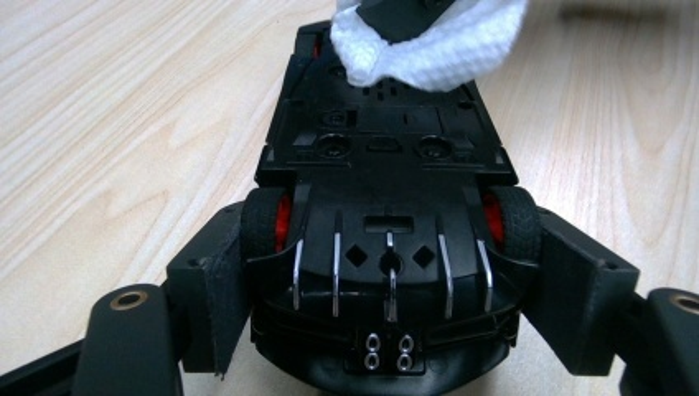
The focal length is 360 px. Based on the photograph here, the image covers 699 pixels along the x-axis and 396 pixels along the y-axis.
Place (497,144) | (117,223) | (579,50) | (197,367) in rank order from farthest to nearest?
(579,50) > (117,223) > (497,144) > (197,367)

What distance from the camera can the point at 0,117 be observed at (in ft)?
0.539

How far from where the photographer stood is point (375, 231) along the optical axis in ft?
0.236

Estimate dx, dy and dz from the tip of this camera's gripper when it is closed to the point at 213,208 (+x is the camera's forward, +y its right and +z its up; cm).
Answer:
(2.2, -6.1, 0.3)

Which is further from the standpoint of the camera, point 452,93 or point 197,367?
point 452,93

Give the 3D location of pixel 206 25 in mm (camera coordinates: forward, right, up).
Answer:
(195, -78, 95)

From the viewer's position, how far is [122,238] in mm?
130

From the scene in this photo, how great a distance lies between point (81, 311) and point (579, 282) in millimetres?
142

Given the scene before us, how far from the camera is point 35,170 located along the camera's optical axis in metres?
0.148

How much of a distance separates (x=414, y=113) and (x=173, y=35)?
6.34 inches

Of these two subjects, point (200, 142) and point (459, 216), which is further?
point (200, 142)

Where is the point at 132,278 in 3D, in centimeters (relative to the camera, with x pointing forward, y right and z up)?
(12.2, -7.5, -2.7)

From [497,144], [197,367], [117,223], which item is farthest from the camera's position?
[117,223]

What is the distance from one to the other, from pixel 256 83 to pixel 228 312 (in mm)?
128

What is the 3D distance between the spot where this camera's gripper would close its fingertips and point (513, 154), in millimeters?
69

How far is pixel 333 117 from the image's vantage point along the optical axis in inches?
3.74

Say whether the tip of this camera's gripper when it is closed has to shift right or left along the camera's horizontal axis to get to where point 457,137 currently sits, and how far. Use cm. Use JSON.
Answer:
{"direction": "right", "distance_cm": 1.7}

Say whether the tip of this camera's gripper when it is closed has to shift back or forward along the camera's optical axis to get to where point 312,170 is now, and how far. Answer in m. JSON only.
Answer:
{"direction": "back", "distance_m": 0.031}

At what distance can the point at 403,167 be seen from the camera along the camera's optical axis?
0.083 m

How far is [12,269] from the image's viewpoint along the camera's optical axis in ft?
0.412

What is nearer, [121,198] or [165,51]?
[121,198]

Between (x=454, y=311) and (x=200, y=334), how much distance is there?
0.154 feet

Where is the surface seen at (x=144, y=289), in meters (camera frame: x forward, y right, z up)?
(0.063, -0.036, -0.016)

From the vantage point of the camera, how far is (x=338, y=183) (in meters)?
0.080

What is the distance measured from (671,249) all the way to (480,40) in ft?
0.316

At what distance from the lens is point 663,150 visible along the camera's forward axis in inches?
5.57
